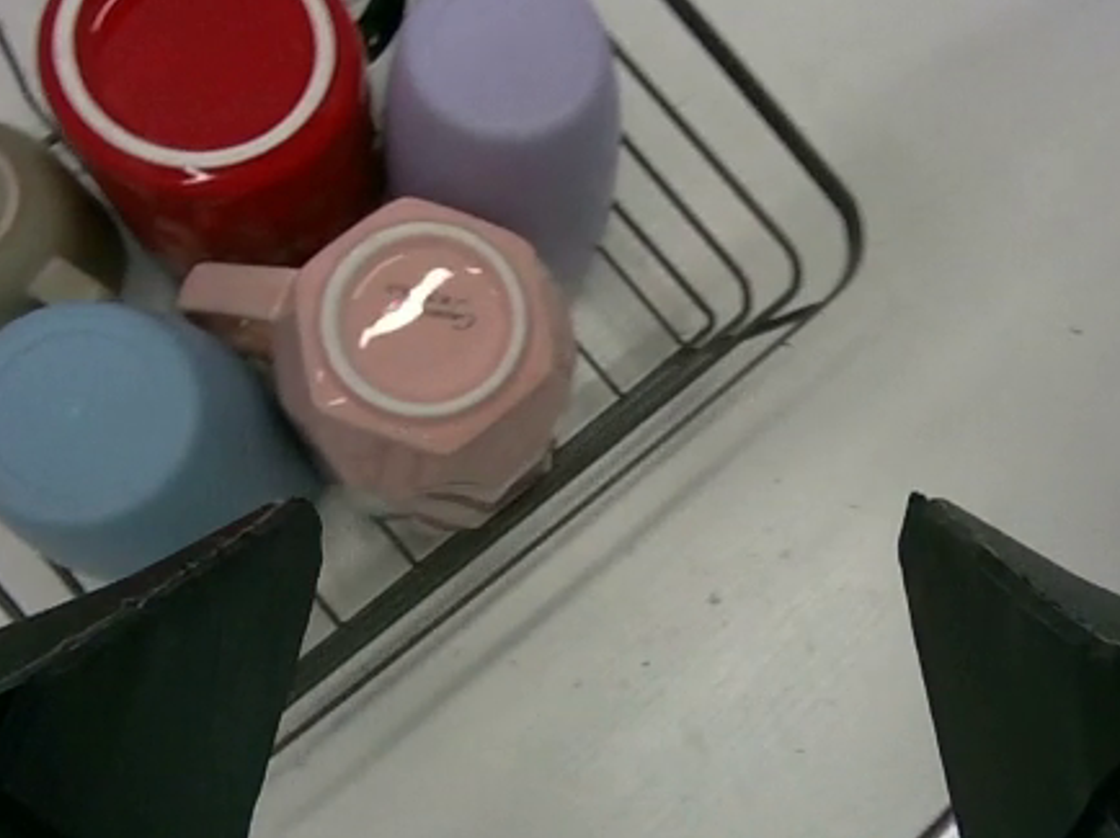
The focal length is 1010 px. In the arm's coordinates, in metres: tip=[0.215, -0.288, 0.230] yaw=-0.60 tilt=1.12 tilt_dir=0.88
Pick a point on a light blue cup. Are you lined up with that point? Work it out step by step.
Light blue cup: at (114, 434)
Spot straight below the gripper: (516, 639)
Gap right in the image ≈ -0.097 m
Gap up in the image ≈ 0.038 m
Image right, in the arm's axes = (cos(yaw), sin(yaw)) = (cos(-0.60), sin(-0.60)) = (0.825, -0.565)
Image up, in the arm's axes = (-sin(yaw), cos(yaw)) = (0.565, 0.825)
Move = gap right × image right + gap up × image up = -0.097 × (0.825, -0.565) + 0.038 × (0.565, 0.825) = (-0.059, 0.086) m
Target = tip + move = (0.215, -0.288) + (-0.059, 0.086) = (0.156, -0.202) m
Length of the move = √((-0.059)² + 0.086²) = 0.104 m
Lined up (within 0.02 m)? 0.104 ≥ 0.02, so no
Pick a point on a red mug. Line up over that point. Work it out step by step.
Red mug: at (202, 47)
Spot straight below the gripper: (516, 639)
Gap right in the image ≈ -0.094 m
Gap up in the image ≈ 0.146 m
Image right, in the arm's axes = (cos(yaw), sin(yaw)) = (cos(-0.60), sin(-0.60)) = (0.825, -0.565)
Image up, in the arm's axes = (-sin(yaw), cos(yaw)) = (0.565, 0.825)
Move = gap right × image right + gap up × image up = -0.094 × (0.825, -0.565) + 0.146 × (0.565, 0.825) = (0.005, 0.174) m
Target = tip + move = (0.215, -0.288) + (0.005, 0.174) = (0.220, -0.114) m
Length of the move = √(0.005² + 0.174²) = 0.174 m
Lined up before moving (within 0.02 m)? 0.174 ≥ 0.02, so no
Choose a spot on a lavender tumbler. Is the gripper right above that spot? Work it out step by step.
Lavender tumbler: at (499, 112)
Spot straight below the gripper: (516, 639)
Gap right in the image ≈ -0.017 m
Gap up in the image ≈ 0.122 m
Image right, in the arm's axes = (cos(yaw), sin(yaw)) = (cos(-0.60), sin(-0.60)) = (0.825, -0.565)
Image up, in the arm's axes = (-sin(yaw), cos(yaw)) = (0.565, 0.825)
Move = gap right × image right + gap up × image up = -0.017 × (0.825, -0.565) + 0.122 × (0.565, 0.825) = (0.055, 0.110) m
Target = tip + move = (0.215, -0.288) + (0.055, 0.110) = (0.270, -0.178) m
Length of the move = √(0.055² + 0.110²) = 0.123 m
Lined up (within 0.02 m)? 0.123 ≥ 0.02, so no
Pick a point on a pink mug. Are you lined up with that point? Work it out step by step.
Pink mug: at (419, 344)
Spot straight below the gripper: (516, 639)
Gap right in the image ≈ -0.033 m
Gap up in the image ≈ 0.060 m
Image right, in the arm's axes = (cos(yaw), sin(yaw)) = (cos(-0.60), sin(-0.60)) = (0.825, -0.565)
Image up, in the arm's axes = (-sin(yaw), cos(yaw)) = (0.565, 0.825)
Move = gap right × image right + gap up × image up = -0.033 × (0.825, -0.565) + 0.060 × (0.565, 0.825) = (0.007, 0.068) m
Target = tip + move = (0.215, -0.288) + (0.007, 0.068) = (0.222, -0.220) m
Length of the move = √(0.007² + 0.068²) = 0.068 m
Lined up (within 0.02 m)? 0.068 ≥ 0.02, so no
